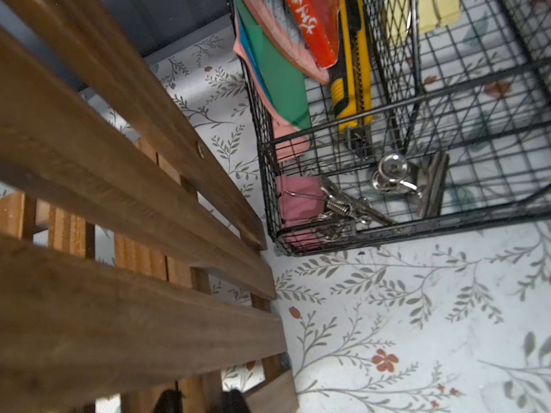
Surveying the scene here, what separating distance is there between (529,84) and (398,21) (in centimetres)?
10.4

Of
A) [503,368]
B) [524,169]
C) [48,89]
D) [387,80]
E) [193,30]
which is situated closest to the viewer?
[48,89]

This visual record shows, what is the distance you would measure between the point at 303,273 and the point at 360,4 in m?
0.227

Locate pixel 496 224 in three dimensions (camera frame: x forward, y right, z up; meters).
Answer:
(0.246, 0.141, -0.012)

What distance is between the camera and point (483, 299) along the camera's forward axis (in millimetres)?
237

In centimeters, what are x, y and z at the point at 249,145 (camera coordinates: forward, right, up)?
(30.8, -2.8, 5.5)

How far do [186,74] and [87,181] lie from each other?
0.326 m

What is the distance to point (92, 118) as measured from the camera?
71 mm

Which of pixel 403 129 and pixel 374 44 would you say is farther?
pixel 374 44

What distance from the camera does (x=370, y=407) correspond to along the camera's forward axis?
0.223 meters

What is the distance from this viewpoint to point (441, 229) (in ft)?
0.816

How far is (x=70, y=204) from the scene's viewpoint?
6.4 cm

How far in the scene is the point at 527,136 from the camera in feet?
0.877

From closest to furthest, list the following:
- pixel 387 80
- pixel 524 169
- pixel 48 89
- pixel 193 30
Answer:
pixel 48 89 < pixel 524 169 < pixel 387 80 < pixel 193 30

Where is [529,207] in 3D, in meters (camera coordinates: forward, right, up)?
(0.250, 0.160, -0.002)

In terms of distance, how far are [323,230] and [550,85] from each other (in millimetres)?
186

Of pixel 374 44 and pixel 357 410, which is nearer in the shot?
pixel 357 410

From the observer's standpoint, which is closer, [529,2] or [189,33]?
[529,2]

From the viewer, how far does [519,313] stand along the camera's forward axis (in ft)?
0.759

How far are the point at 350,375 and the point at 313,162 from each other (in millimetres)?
157

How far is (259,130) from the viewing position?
22.9 cm

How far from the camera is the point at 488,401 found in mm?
217

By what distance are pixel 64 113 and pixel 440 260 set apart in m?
0.250
